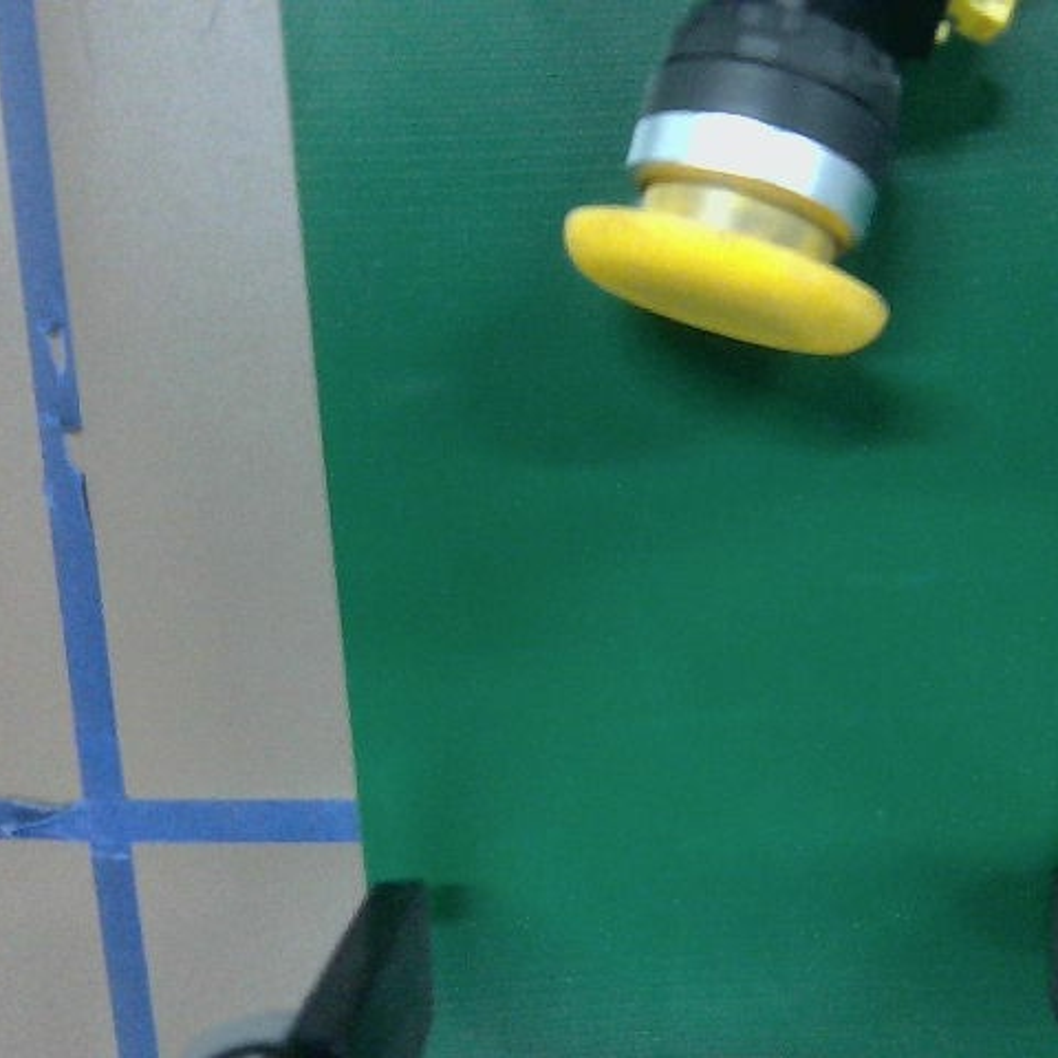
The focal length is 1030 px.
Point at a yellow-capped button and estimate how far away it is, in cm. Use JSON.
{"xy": [732, 285], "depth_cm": 11.9}
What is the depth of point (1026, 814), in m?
0.144
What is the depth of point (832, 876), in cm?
14.8
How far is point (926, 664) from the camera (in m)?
0.143
